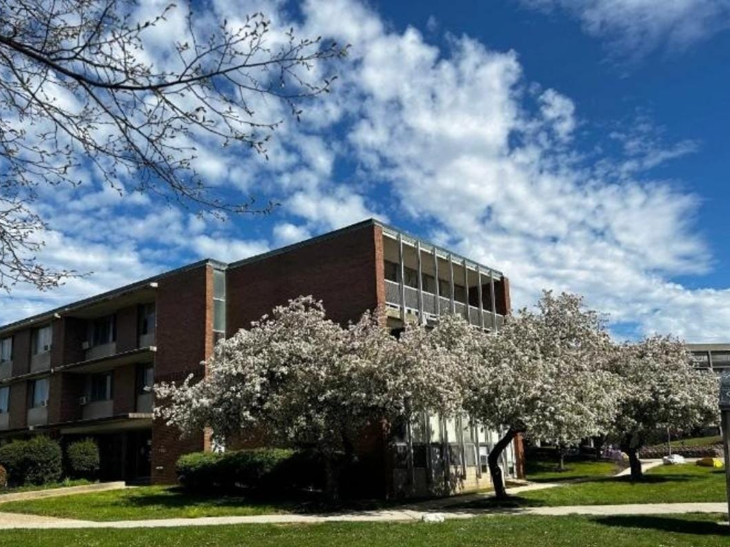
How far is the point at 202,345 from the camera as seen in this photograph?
30173mm

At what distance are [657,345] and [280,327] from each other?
672 inches

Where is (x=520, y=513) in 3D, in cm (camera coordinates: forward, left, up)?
(1932, -386, -596)

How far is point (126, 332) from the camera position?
3473 centimetres

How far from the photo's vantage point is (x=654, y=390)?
30.1 metres

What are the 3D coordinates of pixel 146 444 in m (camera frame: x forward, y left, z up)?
(34.45, 9.71, -7.57)

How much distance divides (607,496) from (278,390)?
10647 millimetres

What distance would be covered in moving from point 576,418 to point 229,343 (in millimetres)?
10253

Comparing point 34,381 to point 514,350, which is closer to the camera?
point 514,350

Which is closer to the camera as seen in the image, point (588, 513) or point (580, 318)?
point (588, 513)

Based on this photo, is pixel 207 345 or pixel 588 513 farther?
pixel 207 345

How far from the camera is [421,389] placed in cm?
2072

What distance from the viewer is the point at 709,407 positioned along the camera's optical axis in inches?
1184

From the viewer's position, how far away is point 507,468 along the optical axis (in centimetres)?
3245

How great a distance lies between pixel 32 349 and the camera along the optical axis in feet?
127

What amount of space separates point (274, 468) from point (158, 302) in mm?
11049

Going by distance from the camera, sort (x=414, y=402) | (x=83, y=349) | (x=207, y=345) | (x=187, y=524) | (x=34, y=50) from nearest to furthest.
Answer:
1. (x=34, y=50)
2. (x=187, y=524)
3. (x=414, y=402)
4. (x=207, y=345)
5. (x=83, y=349)

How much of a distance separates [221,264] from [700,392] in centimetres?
1954

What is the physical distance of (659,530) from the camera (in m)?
14.5

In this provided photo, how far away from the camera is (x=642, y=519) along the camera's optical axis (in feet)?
54.0

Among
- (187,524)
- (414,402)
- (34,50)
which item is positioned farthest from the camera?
(414,402)

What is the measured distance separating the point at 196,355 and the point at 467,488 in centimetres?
1159

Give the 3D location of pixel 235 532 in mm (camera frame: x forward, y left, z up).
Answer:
(15002, 2498, -5015)
